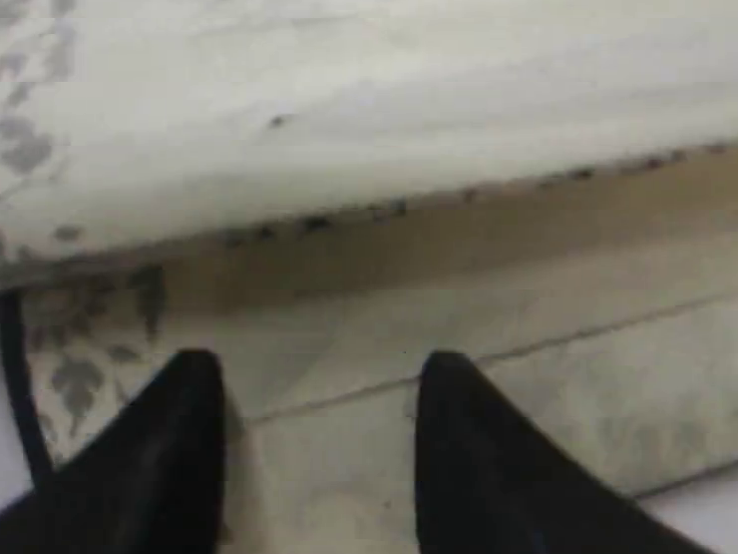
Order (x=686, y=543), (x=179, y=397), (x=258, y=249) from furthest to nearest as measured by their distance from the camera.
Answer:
(x=258, y=249)
(x=179, y=397)
(x=686, y=543)

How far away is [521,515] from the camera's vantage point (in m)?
0.08

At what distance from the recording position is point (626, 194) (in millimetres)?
121

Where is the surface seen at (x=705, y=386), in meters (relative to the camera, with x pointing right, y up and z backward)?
(0.045, -0.014, -0.125)

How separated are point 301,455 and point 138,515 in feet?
0.17

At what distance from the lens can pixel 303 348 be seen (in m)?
0.12

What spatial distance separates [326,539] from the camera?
12.8 centimetres

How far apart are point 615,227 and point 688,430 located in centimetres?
2.9

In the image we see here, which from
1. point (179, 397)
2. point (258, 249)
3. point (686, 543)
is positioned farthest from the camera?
point (258, 249)

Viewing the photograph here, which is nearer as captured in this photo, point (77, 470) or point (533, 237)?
point (77, 470)

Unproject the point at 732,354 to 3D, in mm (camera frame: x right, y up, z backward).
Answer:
(48, -10, -124)

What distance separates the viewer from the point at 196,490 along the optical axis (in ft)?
0.32

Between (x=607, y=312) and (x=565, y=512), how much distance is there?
0.05 meters

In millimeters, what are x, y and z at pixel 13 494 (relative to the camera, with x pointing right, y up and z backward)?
(-51, -31, -131)

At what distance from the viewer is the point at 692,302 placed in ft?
0.40

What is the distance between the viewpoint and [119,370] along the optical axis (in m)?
0.12

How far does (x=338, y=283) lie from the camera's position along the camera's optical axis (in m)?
0.12

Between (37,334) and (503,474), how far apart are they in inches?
2.78

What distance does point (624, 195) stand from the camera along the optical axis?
0.12 meters

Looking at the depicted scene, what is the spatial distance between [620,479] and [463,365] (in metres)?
0.03

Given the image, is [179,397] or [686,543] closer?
[686,543]

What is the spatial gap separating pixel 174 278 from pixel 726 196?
0.07 metres
